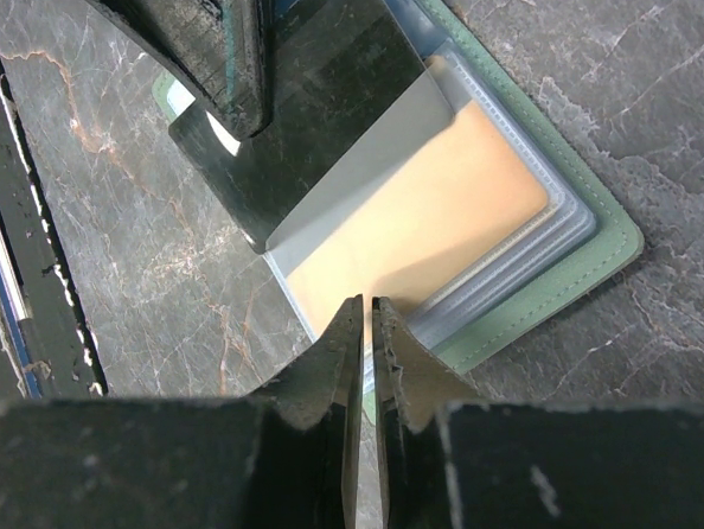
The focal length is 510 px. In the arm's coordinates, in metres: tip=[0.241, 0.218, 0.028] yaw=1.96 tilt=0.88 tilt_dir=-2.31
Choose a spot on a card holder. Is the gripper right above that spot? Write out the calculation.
Card holder: pixel (573, 284)
Going straight down, the gripper lands at: (402, 292)
Error right in the picture ≈ 0.054 m
Error up in the picture ≈ 0.009 m
Picture right, in the arm's axes = (cos(yaw), sin(yaw)) = (cos(1.96), sin(1.96)) = (-0.379, 0.925)
Picture up, in the arm's axes = (-sin(yaw), cos(yaw)) = (-0.925, -0.379)
Move = error right * picture right + error up * picture up = 0.054 * (-0.379, 0.925) + 0.009 * (-0.925, -0.379) = (-0.029, 0.047) m
Target = tip + move = (0.241, 0.218) + (-0.029, 0.047) = (0.212, 0.265) m
Distance to move = sqrt((-0.029)^2 + 0.047^2) = 0.055 m
Lined up (within 0.02 m)? 0.055 >= 0.02, so no
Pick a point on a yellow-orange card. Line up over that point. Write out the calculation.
Yellow-orange card: pixel (430, 218)
Going straight down, the gripper lands at: (402, 292)
Error right in the picture ≈ 0.017 m
Error up in the picture ≈ 0.025 m
Picture right, in the arm's axes = (cos(yaw), sin(yaw)) = (cos(1.96), sin(1.96)) = (-0.379, 0.925)
Picture up, in the arm's axes = (-sin(yaw), cos(yaw)) = (-0.925, -0.379)
Move = error right * picture right + error up * picture up = 0.017 * (-0.379, 0.925) + 0.025 * (-0.925, -0.379) = (-0.030, 0.006) m
Target = tip + move = (0.241, 0.218) + (-0.030, 0.006) = (0.211, 0.224) m
Distance to move = sqrt((-0.030)^2 + 0.006^2) = 0.031 m
Lined up to begin with (within 0.02 m)? 0.031 >= 0.02, so no
